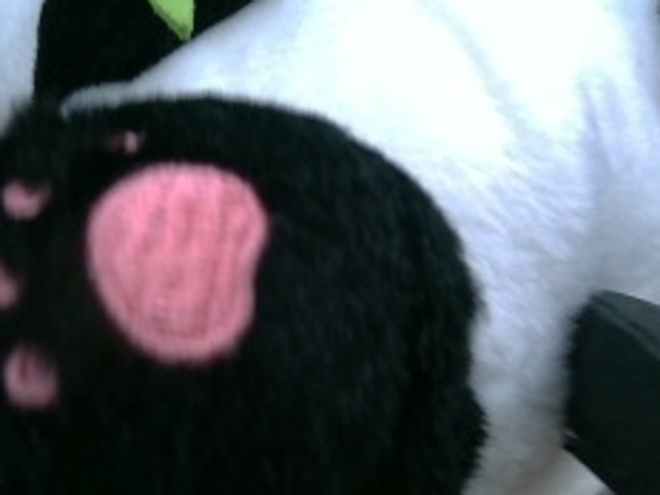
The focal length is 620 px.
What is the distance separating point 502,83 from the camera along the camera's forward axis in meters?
0.083

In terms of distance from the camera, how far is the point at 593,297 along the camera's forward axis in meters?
0.083

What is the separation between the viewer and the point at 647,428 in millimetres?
71

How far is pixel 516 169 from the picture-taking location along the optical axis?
0.076 m

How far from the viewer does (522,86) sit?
3.28 inches

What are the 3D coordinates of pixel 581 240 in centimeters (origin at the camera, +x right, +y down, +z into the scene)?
(3.1, -0.1, 8.0)

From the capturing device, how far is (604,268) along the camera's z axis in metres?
0.084

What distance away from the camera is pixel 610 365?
7.7 centimetres

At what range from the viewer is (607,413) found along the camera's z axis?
0.254 ft

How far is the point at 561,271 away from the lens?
0.079 m
